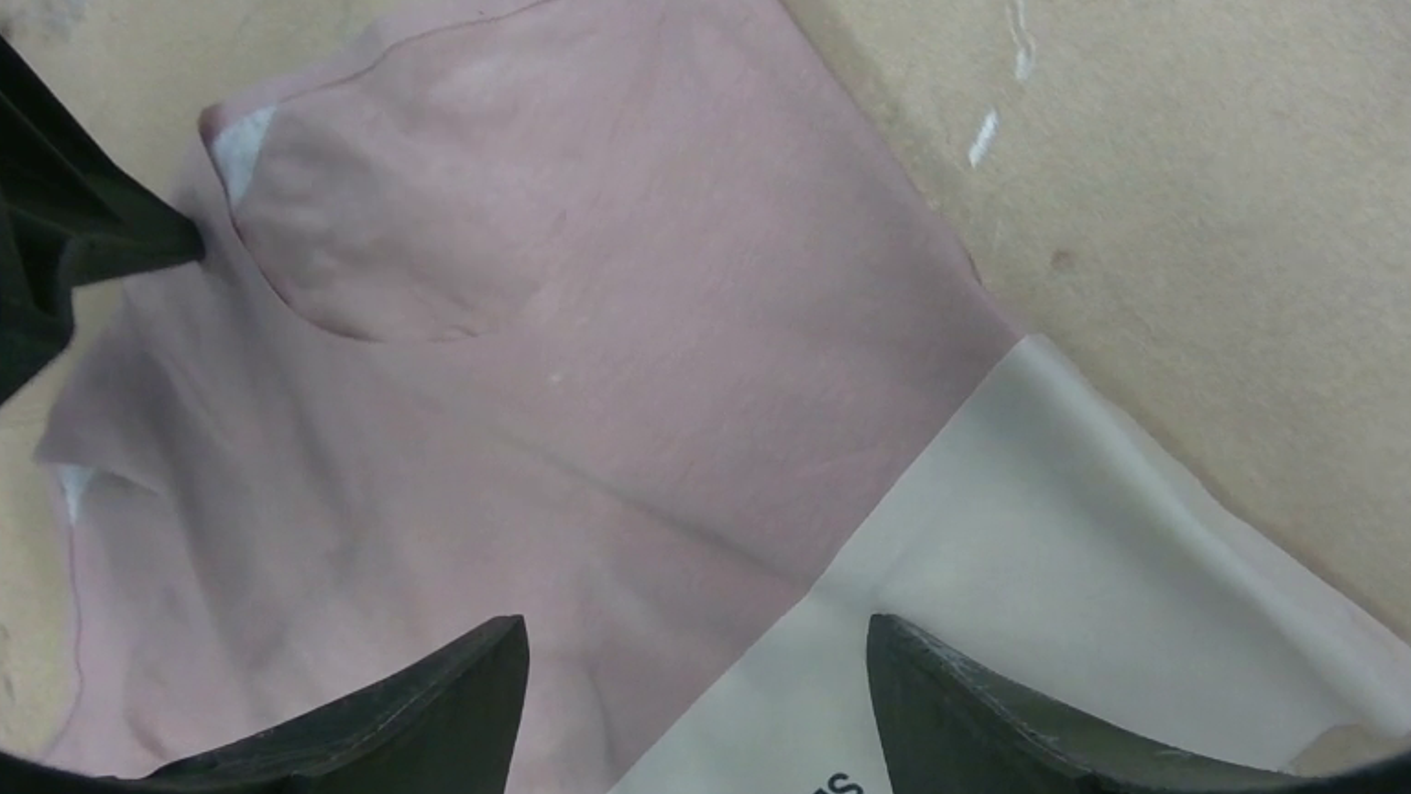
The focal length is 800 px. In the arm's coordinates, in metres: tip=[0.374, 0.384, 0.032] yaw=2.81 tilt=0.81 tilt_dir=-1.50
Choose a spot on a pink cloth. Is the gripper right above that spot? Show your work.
Pink cloth: pixel (568, 343)
Spot straight below the gripper: (732, 607)
Offset right in the image ≈ -0.039 m
Offset up in the image ≈ 0.056 m
Image right, in the arm's axes = (cos(yaw), sin(yaw)) = (cos(2.81), sin(2.81)) = (-0.946, 0.326)
Image up, in the arm's axes = (-sin(yaw), cos(yaw)) = (-0.326, -0.946)
Move = offset right × image right + offset up × image up = -0.039 × (-0.946, 0.326) + 0.056 × (-0.326, -0.946) = (0.019, -0.066) m
Goal = tip + move = (0.374, 0.384) + (0.019, -0.066) = (0.393, 0.318) m
Distance to move = √(0.019² + (-0.066)²) = 0.069 m
Lined up (within 0.02 m)? 0.069 ≥ 0.02, so no
